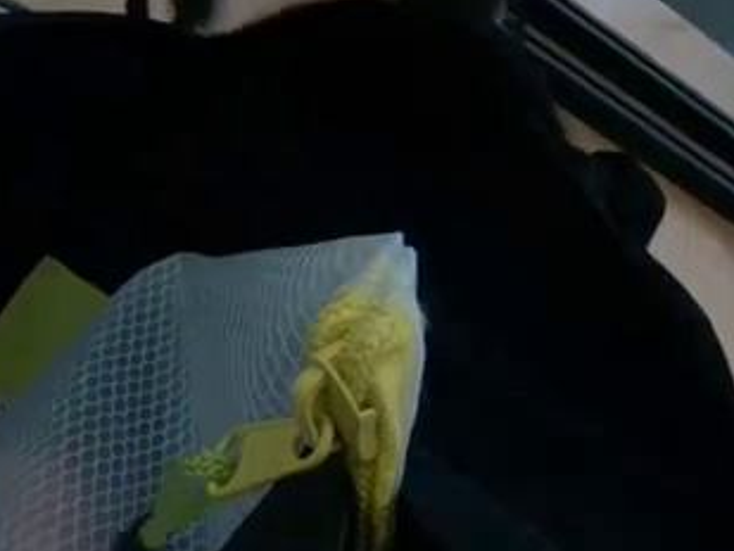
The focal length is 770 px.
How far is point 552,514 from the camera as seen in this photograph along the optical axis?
0.31m

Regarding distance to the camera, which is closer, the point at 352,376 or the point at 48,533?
the point at 352,376

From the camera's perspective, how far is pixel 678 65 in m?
0.60

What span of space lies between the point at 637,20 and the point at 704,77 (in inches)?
2.73

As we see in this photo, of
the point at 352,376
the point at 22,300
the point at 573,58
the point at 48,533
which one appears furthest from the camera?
the point at 573,58

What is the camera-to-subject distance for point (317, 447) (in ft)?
0.31

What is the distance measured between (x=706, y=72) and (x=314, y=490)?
2.041 feet

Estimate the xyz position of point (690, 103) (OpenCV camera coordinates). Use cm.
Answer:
(21.6, -11.5, 55.9)

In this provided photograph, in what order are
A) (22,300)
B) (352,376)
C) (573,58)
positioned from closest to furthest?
(352,376), (22,300), (573,58)

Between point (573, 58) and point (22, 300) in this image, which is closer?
point (22, 300)

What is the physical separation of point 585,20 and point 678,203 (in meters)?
0.13

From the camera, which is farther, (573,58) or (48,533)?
(573,58)

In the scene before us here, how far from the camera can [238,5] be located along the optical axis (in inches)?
15.36

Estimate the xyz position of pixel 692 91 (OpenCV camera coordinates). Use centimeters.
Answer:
(22.1, -12.5, 56.7)

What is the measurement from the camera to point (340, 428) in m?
0.10

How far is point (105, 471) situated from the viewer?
0.16 meters

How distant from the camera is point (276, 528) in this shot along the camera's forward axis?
73 millimetres

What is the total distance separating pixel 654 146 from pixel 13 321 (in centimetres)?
42.0

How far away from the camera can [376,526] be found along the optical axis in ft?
0.29

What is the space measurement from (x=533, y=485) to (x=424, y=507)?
246 mm

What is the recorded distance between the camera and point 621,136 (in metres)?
0.51

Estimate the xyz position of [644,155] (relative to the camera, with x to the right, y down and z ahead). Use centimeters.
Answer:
(17.6, -7.5, 52.3)

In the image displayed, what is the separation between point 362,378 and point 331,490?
1.8 cm
